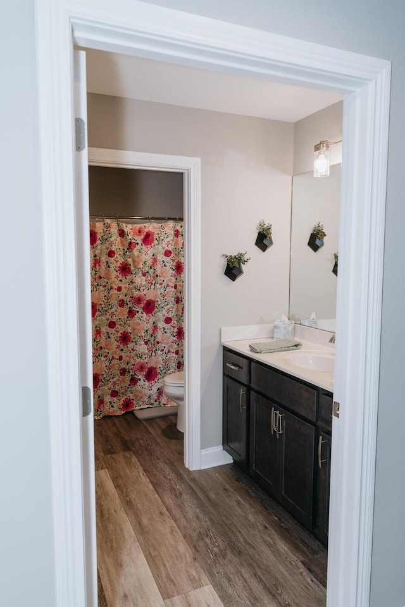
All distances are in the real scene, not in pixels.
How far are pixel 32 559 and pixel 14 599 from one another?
0.11 metres

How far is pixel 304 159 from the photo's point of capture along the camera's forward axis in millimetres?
3232

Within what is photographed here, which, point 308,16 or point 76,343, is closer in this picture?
point 76,343

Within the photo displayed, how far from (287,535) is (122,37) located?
2.43 m

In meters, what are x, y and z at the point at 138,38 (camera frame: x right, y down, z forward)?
(-0.16, -0.69, 1.18)

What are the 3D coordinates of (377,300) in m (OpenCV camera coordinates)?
(0.59, -0.01, 1.54)

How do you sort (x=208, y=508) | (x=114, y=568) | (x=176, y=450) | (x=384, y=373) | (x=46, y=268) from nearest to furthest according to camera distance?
(x=46, y=268) → (x=384, y=373) → (x=114, y=568) → (x=208, y=508) → (x=176, y=450)

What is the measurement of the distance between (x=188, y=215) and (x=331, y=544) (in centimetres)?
209

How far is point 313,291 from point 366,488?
69.8 inches

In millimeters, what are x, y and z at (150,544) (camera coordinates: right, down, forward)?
(-274, 1263, 2393)

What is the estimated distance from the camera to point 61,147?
3.55ft

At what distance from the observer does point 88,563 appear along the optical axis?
4.15 feet

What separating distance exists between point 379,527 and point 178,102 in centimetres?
256

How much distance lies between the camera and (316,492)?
2.32 metres

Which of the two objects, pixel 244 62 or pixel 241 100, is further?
pixel 241 100

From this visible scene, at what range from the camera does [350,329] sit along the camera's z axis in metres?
1.58

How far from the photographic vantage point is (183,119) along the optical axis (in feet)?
9.80

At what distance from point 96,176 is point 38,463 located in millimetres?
3628

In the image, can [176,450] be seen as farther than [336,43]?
Yes

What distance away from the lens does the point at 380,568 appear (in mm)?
1660

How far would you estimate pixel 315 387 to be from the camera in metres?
2.29

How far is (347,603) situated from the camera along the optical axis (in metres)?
1.62

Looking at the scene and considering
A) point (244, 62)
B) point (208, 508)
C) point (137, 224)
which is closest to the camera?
point (244, 62)
